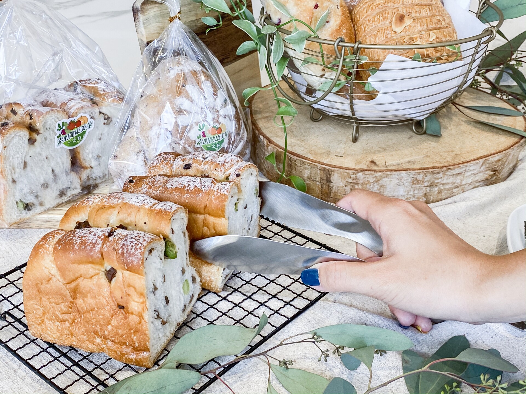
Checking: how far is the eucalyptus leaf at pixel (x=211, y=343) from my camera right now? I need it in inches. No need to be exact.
18 in.
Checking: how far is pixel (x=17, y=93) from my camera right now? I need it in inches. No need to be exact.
26 in.
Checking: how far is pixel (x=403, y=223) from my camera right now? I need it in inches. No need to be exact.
19 in.
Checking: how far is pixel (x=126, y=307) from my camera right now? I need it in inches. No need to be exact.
18 in.
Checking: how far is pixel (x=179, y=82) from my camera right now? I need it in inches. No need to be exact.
25 in.
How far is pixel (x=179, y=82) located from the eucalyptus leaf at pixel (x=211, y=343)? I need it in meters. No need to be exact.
0.26 m.
